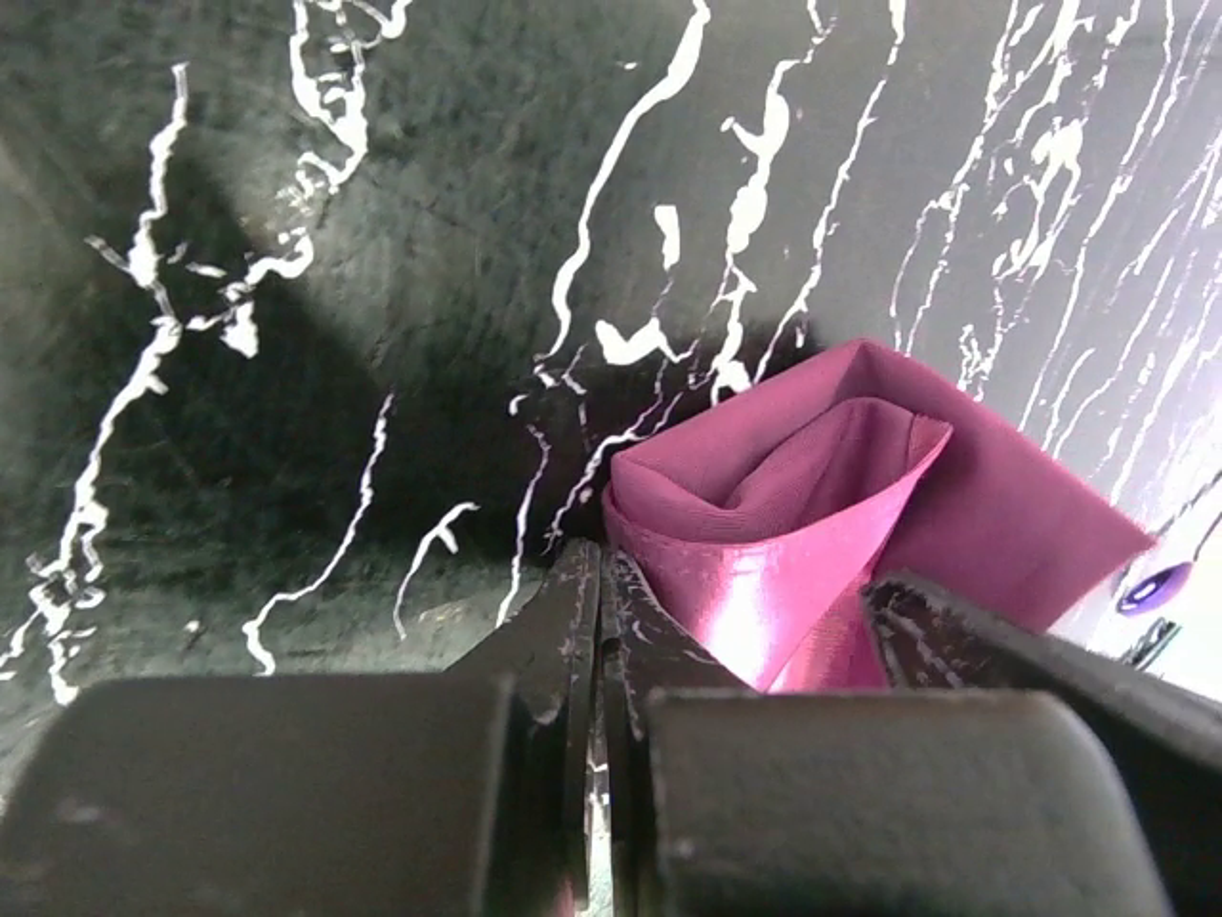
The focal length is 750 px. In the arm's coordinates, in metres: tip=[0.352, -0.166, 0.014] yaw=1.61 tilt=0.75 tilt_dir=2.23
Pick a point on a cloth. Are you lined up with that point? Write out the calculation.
Cloth: at (854, 469)
Going straight down, the gripper lands at: (588, 549)
Offset right in the image ≈ 0.055 m
Offset up in the image ≈ 0.012 m
Image right, in the arm's axes = (cos(yaw), sin(yaw)) = (cos(1.61), sin(1.61)) = (-0.039, 0.999)
Image up, in the arm's axes = (-sin(yaw), cos(yaw)) = (-0.999, -0.039)
Move = offset right * image right + offset up * image up = 0.055 * (-0.039, 0.999) + 0.012 * (-0.999, -0.039) = (-0.014, 0.054) m
Target = tip + move = (0.352, -0.166) + (-0.014, 0.054) = (0.338, -0.112) m
Distance to move = sqrt((-0.014)^2 + 0.054^2) = 0.056 m
Lined up (within 0.02 m)? 0.056 >= 0.02, so no
